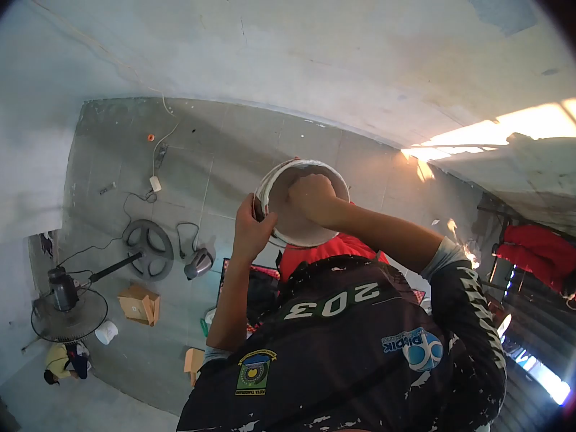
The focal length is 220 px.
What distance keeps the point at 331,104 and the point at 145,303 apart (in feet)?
5.728

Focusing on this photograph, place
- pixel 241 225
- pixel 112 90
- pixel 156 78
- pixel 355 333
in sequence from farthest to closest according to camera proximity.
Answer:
pixel 112 90 → pixel 156 78 → pixel 241 225 → pixel 355 333

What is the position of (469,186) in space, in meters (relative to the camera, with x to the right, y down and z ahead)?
(1.634, -0.268, 1.466)

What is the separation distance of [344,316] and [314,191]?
0.740 ft

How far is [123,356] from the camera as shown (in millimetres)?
1435

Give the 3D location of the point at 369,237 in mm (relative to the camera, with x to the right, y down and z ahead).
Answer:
(136, 35, 349)

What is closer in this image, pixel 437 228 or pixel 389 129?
pixel 389 129

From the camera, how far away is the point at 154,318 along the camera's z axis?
1.359 meters

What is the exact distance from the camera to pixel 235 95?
1.175 m

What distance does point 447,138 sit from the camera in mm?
927

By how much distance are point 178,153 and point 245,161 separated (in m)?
0.472

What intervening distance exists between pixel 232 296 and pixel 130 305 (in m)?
1.442

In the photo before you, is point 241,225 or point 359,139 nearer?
point 241,225

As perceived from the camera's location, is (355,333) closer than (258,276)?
Yes

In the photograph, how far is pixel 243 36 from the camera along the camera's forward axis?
0.578 metres

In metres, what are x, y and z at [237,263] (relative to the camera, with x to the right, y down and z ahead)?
(-0.092, 0.087, 0.390)

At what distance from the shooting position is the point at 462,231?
1.508 meters

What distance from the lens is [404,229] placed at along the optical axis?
0.318 m

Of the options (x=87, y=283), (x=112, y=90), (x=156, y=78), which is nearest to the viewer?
(x=87, y=283)

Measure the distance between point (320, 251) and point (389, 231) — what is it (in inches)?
11.30

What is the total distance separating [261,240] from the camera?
39.8 centimetres

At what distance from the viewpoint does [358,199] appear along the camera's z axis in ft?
4.584

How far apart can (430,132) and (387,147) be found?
44.3 cm
